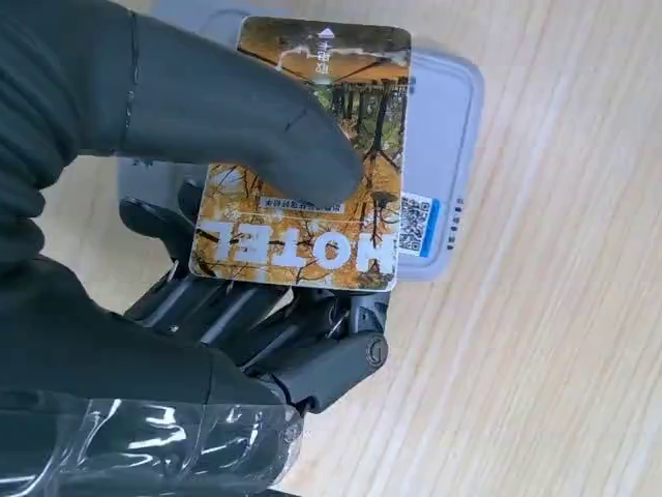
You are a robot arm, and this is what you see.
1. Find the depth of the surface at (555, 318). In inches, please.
around 8.6 in
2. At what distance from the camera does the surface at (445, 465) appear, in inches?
around 8.7 in
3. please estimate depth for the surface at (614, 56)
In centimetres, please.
around 20.6 cm
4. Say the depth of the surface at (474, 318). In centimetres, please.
around 21.4 cm
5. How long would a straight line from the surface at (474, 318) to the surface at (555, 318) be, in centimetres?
around 4.4 cm
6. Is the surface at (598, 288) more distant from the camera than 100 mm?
yes
